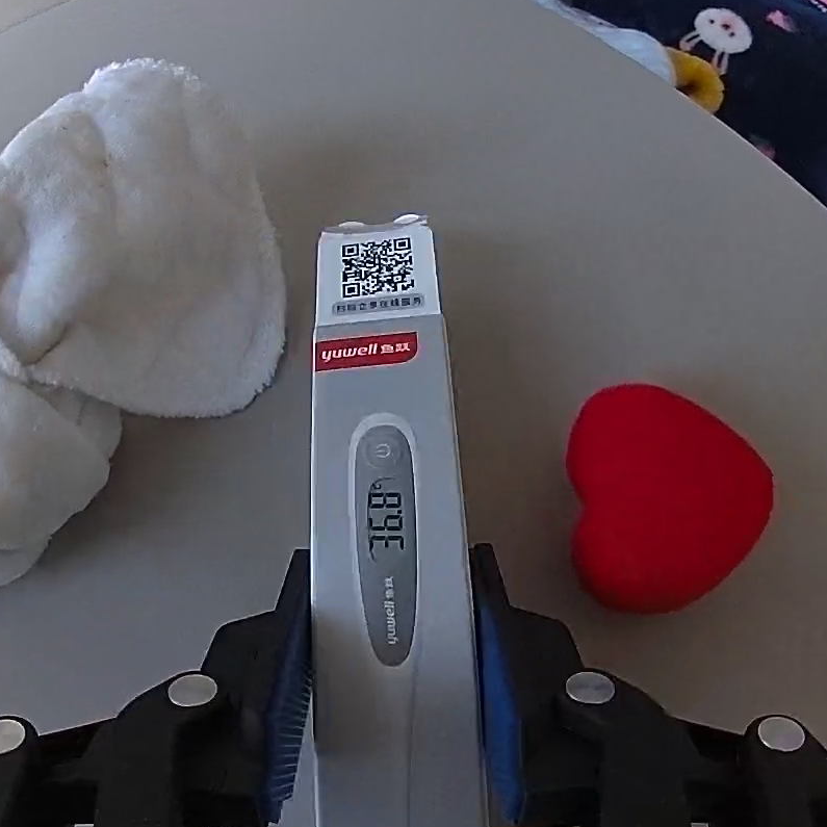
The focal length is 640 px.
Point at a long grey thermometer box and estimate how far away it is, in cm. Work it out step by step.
Position in the image: (389, 544)
Opposite edges: (314, 645), (474, 639)
Size in pixels = sqrt((474 - 314)^2 + (645 - 639)^2) = 160 px
True size ≈ 2.5 cm
Depth = focal length * true size / size in pixels = 640 * 2.5 / 160 = 10.0 cm
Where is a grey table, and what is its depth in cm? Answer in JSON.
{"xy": [498, 128], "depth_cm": 20.2}
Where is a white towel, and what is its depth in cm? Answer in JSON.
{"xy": [82, 336], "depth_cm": 11.6}
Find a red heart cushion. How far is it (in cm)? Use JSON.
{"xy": [665, 513], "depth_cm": 11.3}
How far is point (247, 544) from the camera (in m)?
0.133
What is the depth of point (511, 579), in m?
0.128
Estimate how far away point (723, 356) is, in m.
0.155
